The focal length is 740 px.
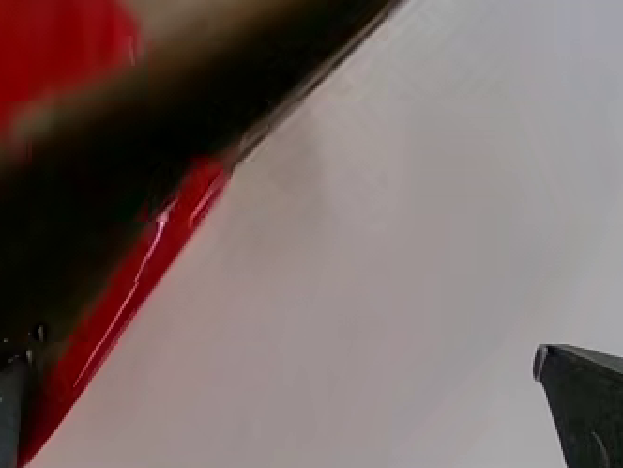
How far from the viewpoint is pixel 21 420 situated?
88 mm

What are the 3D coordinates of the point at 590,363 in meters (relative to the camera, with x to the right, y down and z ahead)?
(0.034, 0.016, 0.093)

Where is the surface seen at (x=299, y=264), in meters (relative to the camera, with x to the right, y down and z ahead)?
(-0.003, 0.006, 0.156)

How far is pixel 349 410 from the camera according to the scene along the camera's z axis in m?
0.151

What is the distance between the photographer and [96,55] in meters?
0.083

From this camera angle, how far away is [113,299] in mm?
89

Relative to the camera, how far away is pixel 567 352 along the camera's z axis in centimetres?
10.0

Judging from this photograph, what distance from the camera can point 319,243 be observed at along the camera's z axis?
6.23 inches

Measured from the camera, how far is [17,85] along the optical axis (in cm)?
7.8

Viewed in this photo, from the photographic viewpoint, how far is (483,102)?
0.177 metres

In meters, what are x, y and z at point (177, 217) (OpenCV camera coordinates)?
(-0.016, -0.002, 0.091)

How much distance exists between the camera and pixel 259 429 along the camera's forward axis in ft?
0.473
